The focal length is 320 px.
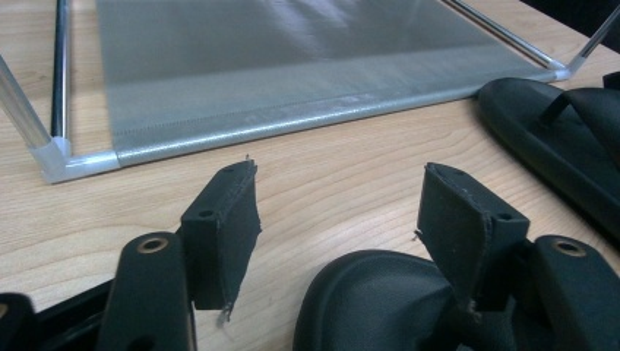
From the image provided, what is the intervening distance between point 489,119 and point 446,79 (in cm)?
6.6

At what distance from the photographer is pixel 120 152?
0.18 m

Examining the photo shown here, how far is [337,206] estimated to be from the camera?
19.0 centimetres

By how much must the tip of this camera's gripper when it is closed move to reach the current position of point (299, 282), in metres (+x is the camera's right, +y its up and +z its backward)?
(-0.015, -0.047, -0.043)

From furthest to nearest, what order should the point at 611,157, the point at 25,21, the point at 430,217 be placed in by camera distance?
the point at 25,21, the point at 611,157, the point at 430,217

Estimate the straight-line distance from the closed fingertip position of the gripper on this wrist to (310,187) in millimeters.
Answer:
85

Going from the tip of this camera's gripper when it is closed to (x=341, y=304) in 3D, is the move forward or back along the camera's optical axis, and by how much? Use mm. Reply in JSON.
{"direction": "forward", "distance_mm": 19}

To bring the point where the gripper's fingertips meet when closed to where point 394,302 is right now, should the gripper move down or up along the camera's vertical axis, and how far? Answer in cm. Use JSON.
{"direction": "down", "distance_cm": 4.8}

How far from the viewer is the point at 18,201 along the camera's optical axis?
16.1cm

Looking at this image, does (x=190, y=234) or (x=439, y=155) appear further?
(x=439, y=155)

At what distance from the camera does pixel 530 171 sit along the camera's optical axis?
240 mm

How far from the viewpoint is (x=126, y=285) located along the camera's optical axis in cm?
5.7

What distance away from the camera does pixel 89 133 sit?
0.640 feet

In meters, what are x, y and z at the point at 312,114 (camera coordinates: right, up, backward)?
(0.003, 0.045, -0.236)

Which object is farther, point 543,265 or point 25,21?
point 25,21

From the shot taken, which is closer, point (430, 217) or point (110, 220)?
point (430, 217)

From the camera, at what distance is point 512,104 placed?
26.3cm

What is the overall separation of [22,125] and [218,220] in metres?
0.14

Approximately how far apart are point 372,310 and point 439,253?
0.05m

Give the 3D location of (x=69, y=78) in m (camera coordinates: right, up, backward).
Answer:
(-0.172, 0.069, -0.225)

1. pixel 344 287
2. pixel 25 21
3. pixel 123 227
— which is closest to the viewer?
pixel 344 287

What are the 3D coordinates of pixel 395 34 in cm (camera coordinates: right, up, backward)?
(9.9, 16.0, -36.0)

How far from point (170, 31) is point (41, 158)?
17.6 cm

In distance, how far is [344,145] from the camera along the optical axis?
0.23 metres

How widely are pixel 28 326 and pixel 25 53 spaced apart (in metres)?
0.27

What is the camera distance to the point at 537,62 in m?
0.38

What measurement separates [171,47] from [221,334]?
0.24 metres
